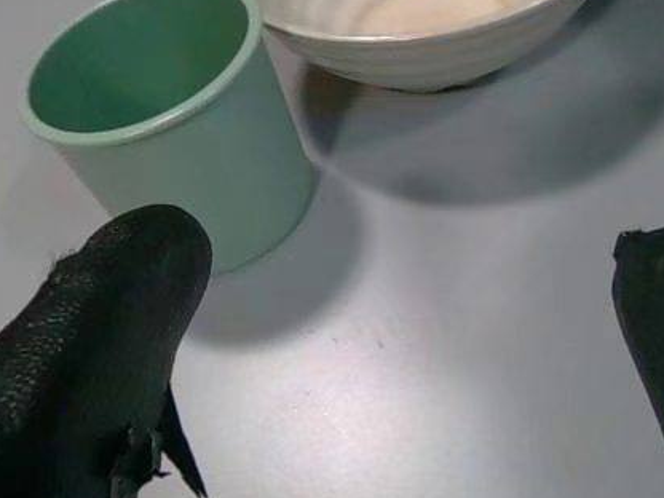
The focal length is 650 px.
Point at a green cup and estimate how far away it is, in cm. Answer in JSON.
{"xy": [190, 122], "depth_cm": 17.7}
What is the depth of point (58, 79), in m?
0.216
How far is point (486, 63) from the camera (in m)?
0.234
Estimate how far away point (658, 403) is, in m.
0.090
